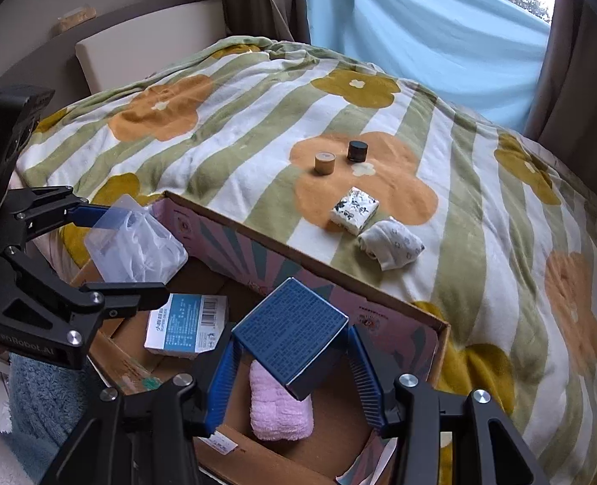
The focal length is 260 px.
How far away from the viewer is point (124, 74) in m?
0.575

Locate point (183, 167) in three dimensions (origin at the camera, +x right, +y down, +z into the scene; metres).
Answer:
(-0.207, -0.141, 0.428)

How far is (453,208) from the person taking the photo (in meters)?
0.368

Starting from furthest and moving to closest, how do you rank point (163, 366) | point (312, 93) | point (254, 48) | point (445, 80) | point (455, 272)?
point (445, 80) → point (254, 48) → point (312, 93) → point (455, 272) → point (163, 366)

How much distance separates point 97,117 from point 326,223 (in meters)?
0.639

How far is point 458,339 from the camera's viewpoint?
0.259 metres

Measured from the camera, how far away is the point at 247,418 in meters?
0.201

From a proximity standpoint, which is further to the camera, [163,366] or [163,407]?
[163,366]

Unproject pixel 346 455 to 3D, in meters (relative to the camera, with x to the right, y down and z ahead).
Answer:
(0.046, 0.193, 0.176)

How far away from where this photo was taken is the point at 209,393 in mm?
66

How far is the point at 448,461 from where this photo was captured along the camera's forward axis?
163mm

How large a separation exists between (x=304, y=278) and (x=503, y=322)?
267mm

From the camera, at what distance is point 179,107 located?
0.541m

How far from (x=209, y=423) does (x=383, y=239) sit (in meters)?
0.286

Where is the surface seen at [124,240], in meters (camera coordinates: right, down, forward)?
(-0.117, -0.004, 0.147)

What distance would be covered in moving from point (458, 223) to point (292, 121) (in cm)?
39.4

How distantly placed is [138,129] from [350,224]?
1.798ft

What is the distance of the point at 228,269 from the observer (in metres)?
0.284

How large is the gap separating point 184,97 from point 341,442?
74.3cm

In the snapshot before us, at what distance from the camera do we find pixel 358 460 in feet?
0.520

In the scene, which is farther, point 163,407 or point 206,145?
point 206,145

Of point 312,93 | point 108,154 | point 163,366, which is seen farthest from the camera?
point 312,93

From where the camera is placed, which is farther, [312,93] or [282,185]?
[312,93]
